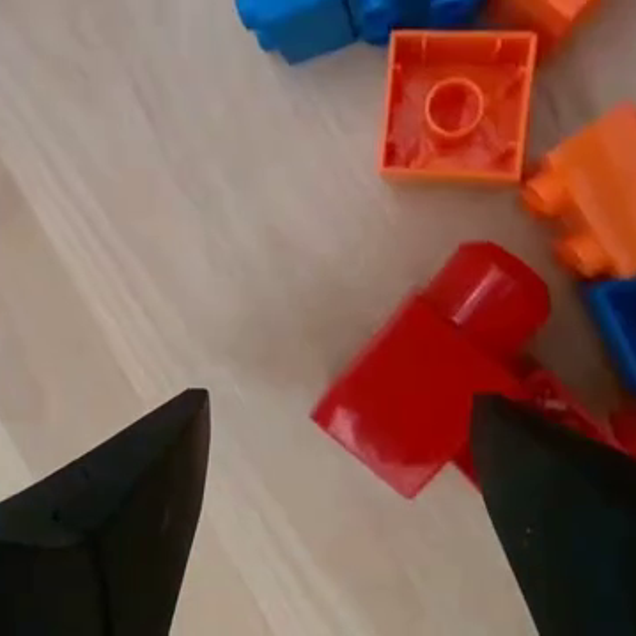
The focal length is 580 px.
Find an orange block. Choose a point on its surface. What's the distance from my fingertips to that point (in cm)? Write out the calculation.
Where the fingertips would meet: at (346, 423), depth ≈ 11.0 cm
Orange block: at (459, 71), depth ≈ 13.7 cm
Forward = object depth - fingertip depth = 13.7 - 11.0 = 2.7 cm
Right of the fingertips ≈ 3.0 cm
Down from the fingertips ≈ -7.9 cm
Straight-line distance = √(forward² + right² + down²) = √(2.7² + 3.0² + (-7.9)²) = 8.9 cm
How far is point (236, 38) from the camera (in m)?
0.159
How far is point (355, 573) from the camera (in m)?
0.174
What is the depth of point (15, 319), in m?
0.184
